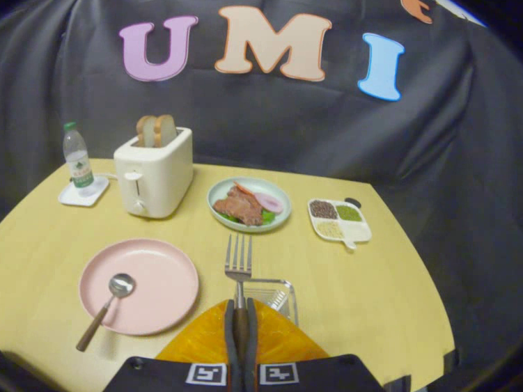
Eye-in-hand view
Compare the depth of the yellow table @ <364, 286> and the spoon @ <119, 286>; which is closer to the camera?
spoon

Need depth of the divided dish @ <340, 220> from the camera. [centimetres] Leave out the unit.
55.5

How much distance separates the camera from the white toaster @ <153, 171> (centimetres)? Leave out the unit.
39.5

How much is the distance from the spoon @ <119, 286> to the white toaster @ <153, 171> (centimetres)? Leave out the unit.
24.8

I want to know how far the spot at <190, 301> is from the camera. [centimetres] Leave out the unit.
30.1

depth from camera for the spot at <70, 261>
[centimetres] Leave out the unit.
31.5

